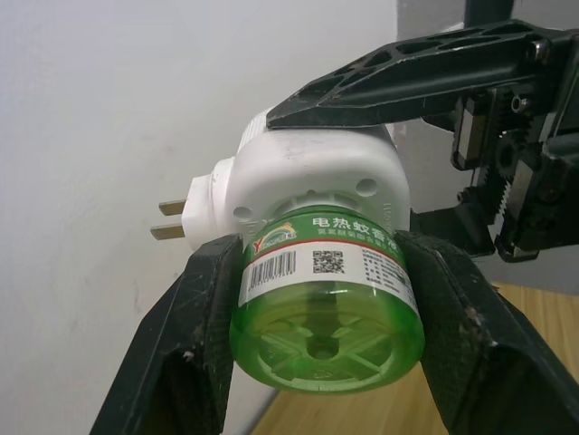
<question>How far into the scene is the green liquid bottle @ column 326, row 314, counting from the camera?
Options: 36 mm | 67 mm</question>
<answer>67 mm</answer>
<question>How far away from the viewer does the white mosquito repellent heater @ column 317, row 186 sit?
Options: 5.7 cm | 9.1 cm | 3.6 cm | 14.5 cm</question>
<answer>9.1 cm</answer>
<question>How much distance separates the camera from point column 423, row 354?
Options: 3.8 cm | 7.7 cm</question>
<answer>7.7 cm</answer>
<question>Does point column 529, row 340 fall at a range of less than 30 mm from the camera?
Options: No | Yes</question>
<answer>No</answer>
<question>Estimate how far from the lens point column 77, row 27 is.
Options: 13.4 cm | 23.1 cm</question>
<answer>23.1 cm</answer>
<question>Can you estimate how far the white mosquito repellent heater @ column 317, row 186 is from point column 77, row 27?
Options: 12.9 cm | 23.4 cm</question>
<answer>23.4 cm</answer>
